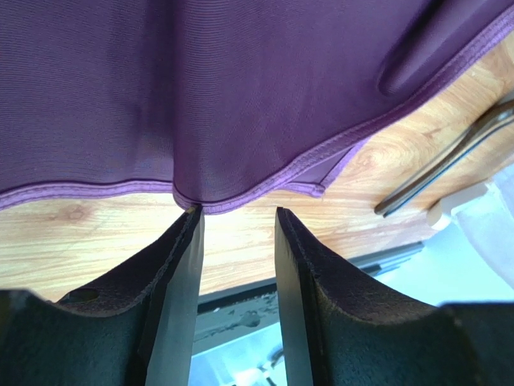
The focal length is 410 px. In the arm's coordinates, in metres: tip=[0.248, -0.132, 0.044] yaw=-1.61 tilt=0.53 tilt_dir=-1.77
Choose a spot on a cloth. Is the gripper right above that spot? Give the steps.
Cloth: pixel (84, 63)
Spot straight below the gripper: (224, 192)
Offset right in the picture: about -0.029 m
Offset up in the picture: about 0.055 m
Picture right, in the arm's axes = (cos(yaw), sin(yaw)) = (cos(-1.61), sin(-1.61)) = (-0.039, -0.999)
Picture up, in the arm's axes = (-sin(yaw), cos(yaw)) = (0.999, -0.039)
Move = offset right * picture right + offset up * picture up = -0.029 * (-0.039, -0.999) + 0.055 * (0.999, -0.039) = (0.056, 0.027) m
Goal = tip + move = (0.248, -0.132) + (0.056, 0.027) = (0.304, -0.105) m
Length of the move = sqrt(0.056^2 + 0.027^2) = 0.062 m
Lined up (within 0.02 m)? 0.062 >= 0.02, so no
